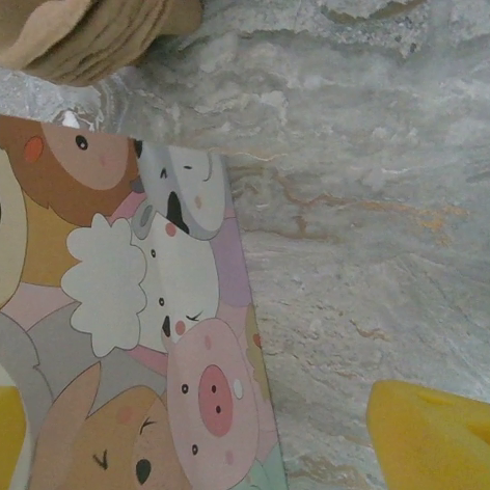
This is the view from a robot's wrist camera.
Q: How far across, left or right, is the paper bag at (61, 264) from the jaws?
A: Left: 0.040 m.
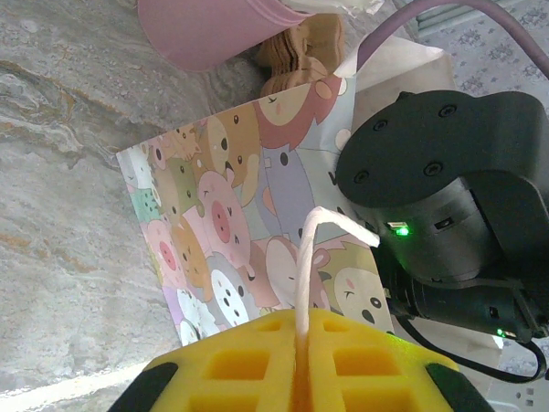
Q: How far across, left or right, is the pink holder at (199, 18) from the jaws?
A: Left: 0.089 m.
